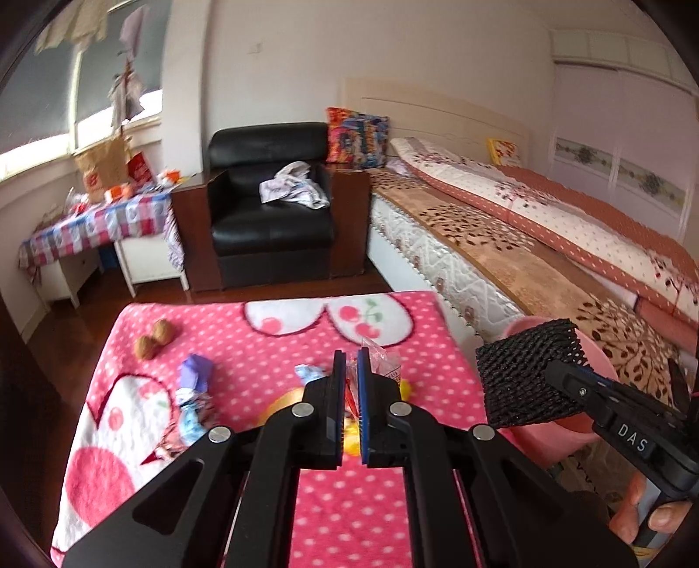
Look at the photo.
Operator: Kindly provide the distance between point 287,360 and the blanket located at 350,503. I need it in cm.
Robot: About 18.3 centimetres.
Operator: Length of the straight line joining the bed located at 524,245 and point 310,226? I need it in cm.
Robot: About 86.5 centimetres.
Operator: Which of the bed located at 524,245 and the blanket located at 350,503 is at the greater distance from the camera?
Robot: The bed.
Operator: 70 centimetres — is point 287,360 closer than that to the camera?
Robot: Yes.
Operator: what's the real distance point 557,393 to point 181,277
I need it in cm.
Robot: About 145.8 centimetres.
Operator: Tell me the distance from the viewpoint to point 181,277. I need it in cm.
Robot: About 118.1 centimetres.
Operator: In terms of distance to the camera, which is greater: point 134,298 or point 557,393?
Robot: Point 134,298.
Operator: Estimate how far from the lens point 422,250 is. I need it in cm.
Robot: About 87.3 centimetres.
